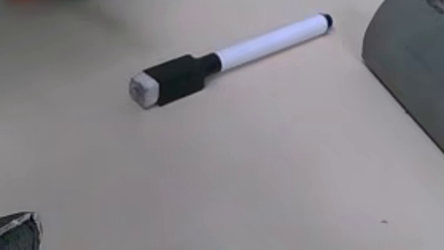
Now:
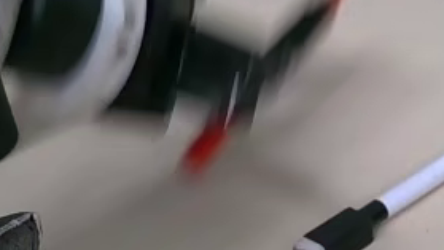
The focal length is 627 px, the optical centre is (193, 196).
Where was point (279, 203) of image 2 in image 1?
[129, 41]
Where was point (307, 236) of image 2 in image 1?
[146, 71]
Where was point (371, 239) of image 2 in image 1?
[202, 86]
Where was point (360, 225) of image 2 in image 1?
[194, 71]
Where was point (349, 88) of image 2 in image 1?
out of view
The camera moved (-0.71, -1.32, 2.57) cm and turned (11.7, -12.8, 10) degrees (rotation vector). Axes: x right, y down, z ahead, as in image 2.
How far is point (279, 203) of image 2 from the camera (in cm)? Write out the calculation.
In image 1: (129, 41)
Lens distortion: small
With the camera's turn undone = (129, 41) rotated by (-11.7, 12.8, -10) degrees = (255, 173)
Disparity in y = 173 - 203 = -30 px
Pixels from centre = 173 - 196 = -23 px
Depth = (focal length * move down - pixels from centre * move ahead) / disparity = (627 * (-1.32) - (-23) * 2.57) / (-30) = (-827.64 - (-59.11)) / (-30) = -768.53 / (-30) = 25.6 cm
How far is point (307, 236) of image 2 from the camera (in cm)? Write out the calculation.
In image 1: (146, 71)
Lens distortion: small
With the camera's turn undone = (146, 71) rotated by (-11.7, 12.8, -10) degrees = (276, 198)
Disparity in y = 198 - 236 = -38 px
Pixels from centre = 198 - 196 = 2 px
Depth = (focal length * move down - pixels from centre * move ahead) / disparity = (627 * (-1.32) - 2 * 2.57) / (-38) = (-827.64 - 5.14) / (-38) = -832.78 / (-38) = 21.9 cm
